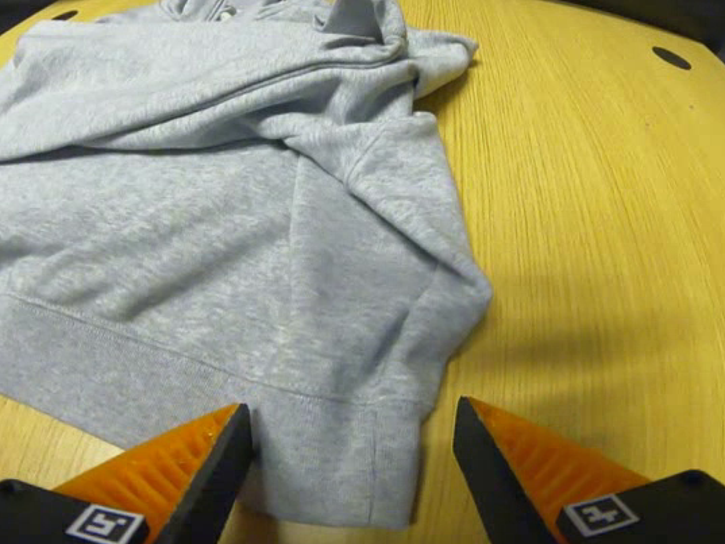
From this vantage point, how far off is the sweatshirt near (195, 222)?

20.1 cm

Let me check the distance from the sweatshirt near (195, 222) to the table near (667, 276).

25.5 cm

Where along the depth axis is the surface at (529, 482), counting from the camera?

9.3 cm

I want to know how far the table near (667, 276) is from the camera.

19.9 cm

camera to the surface at (431, 26) distance pls

37.0 cm

